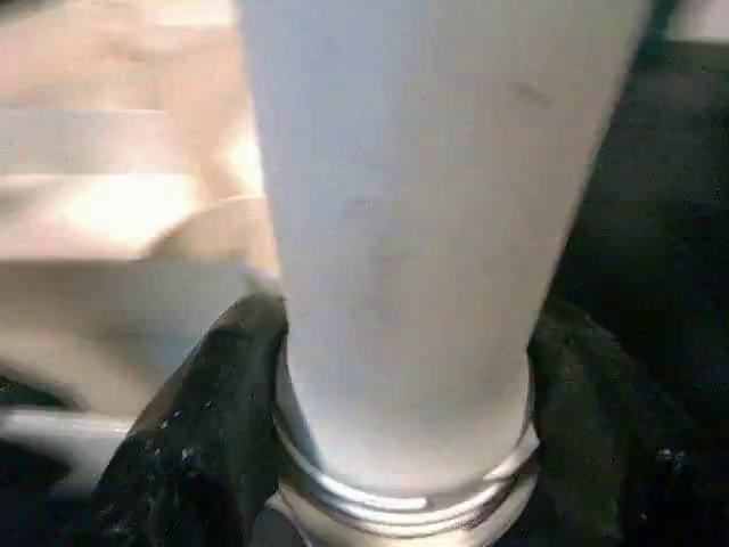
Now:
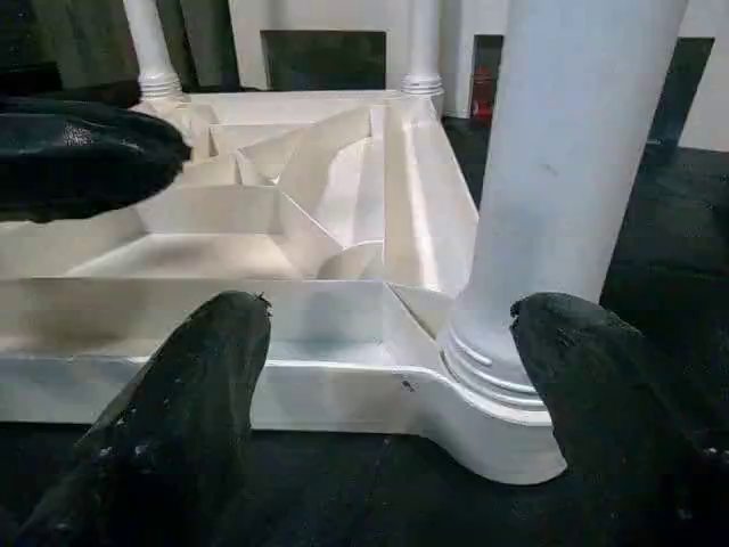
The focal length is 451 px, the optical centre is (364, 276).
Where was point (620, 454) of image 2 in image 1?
on the gripper
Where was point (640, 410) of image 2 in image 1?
on the gripper
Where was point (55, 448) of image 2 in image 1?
out of view
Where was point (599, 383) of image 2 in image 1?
on the gripper
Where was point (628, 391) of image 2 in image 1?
on the gripper
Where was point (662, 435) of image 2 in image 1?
on the gripper
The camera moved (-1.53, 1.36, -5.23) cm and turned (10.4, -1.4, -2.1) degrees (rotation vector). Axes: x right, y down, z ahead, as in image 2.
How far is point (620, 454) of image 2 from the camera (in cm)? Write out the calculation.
Same point in image 1: it moves with the camera, so can't triangulate
Depth by eye ≈ 7.8 cm
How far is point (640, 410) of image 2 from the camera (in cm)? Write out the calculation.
Same point in image 1: it moves with the camera, so can't triangulate
Depth by eye ≈ 7.4 cm
